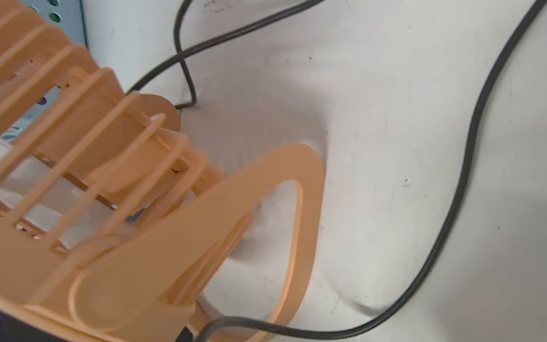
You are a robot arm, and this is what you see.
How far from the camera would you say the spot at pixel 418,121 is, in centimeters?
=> 13.3 cm.
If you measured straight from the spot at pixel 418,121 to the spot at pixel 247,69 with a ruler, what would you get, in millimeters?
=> 98 mm.
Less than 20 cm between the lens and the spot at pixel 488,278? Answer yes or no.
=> Yes.
